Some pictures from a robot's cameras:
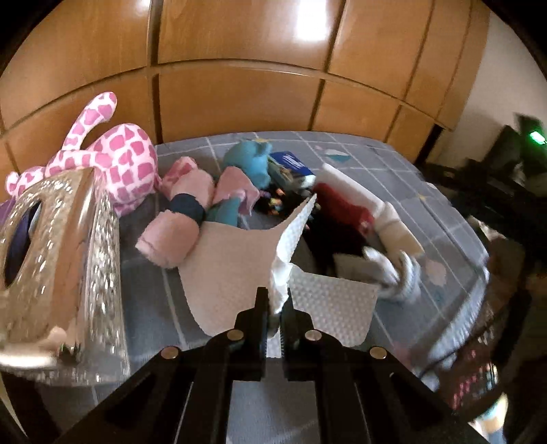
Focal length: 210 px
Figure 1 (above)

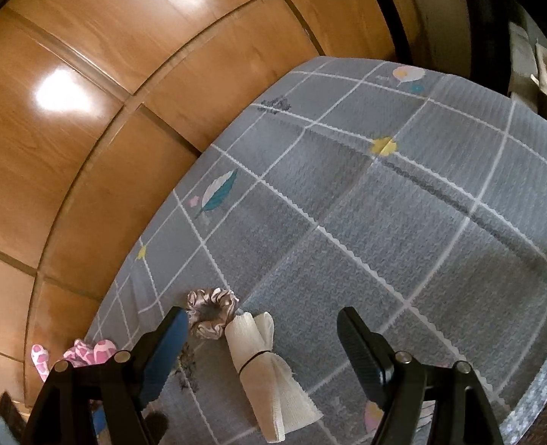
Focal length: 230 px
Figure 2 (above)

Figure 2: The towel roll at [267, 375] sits 13.2 cm from the camera.
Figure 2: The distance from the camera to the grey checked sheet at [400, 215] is 17.1 cm.
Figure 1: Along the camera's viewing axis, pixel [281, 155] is 31.9 cm out.
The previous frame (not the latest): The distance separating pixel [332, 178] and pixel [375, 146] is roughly 39.8 cm.
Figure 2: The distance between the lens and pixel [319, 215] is 21.3 cm.
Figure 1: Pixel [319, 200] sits 26.0 cm from the camera.
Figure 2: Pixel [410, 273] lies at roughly 14.7 cm from the camera.
